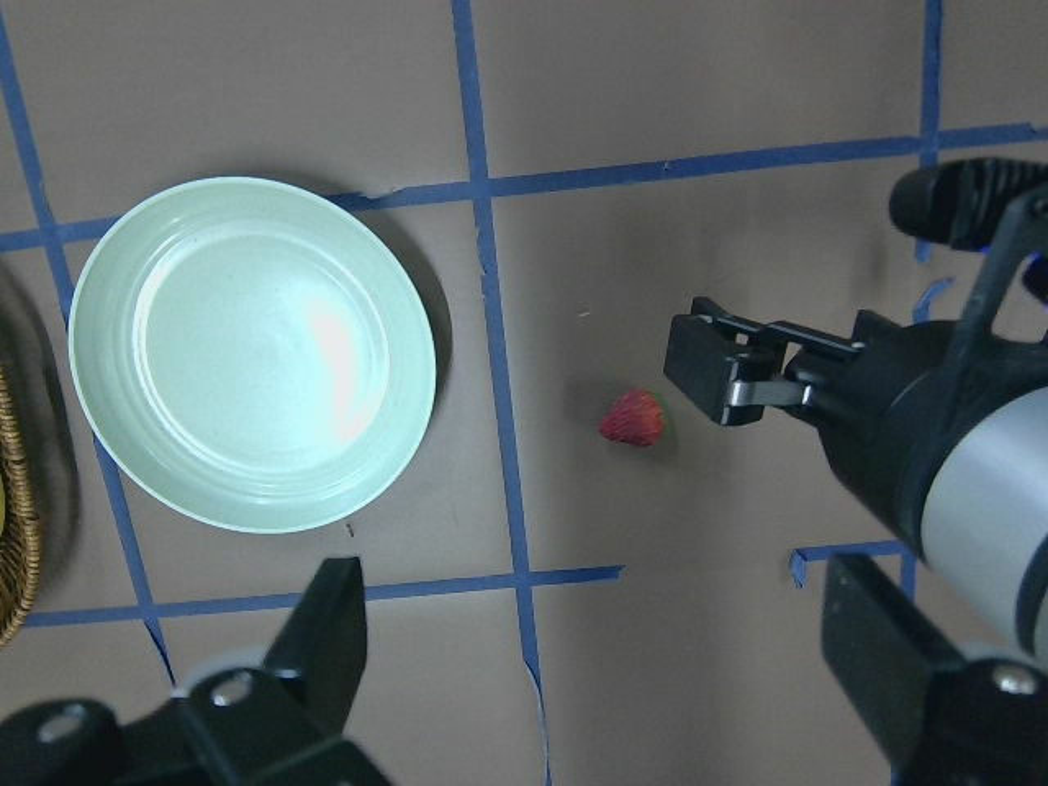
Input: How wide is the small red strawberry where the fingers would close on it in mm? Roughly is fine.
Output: 33
